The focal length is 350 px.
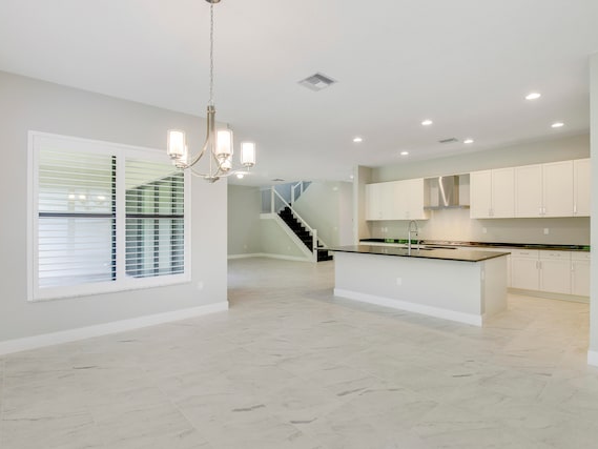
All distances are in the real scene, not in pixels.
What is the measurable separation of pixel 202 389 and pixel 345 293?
388 cm

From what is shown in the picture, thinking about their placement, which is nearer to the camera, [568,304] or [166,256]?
[166,256]

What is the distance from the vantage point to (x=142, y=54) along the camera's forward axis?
3.21 metres

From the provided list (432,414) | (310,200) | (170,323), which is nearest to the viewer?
(432,414)

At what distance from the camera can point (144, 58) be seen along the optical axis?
10.8ft

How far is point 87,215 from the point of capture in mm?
4063

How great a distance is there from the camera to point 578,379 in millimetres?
3010

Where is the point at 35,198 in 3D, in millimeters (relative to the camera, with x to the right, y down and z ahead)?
(-2865, -284, 3713)

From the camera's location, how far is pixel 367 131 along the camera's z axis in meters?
5.94

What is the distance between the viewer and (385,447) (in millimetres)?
2073

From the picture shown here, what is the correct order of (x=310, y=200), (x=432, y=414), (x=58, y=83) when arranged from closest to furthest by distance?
1. (x=432, y=414)
2. (x=58, y=83)
3. (x=310, y=200)

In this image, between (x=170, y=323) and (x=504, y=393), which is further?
(x=170, y=323)

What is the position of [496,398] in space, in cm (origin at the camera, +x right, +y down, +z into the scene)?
(151, 133, 268)

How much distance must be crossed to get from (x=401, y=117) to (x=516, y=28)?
7.53ft

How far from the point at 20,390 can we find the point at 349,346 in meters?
2.99

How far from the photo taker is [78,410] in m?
2.48

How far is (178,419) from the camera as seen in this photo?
7.81 feet

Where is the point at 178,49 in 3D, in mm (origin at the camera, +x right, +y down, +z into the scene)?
(-1105, -1592, 3146)

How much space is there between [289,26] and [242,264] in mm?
9151

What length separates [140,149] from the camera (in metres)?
4.48

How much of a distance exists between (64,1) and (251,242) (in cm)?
1150

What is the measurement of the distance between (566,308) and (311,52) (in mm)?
5466

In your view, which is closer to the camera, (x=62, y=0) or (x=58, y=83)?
(x=62, y=0)
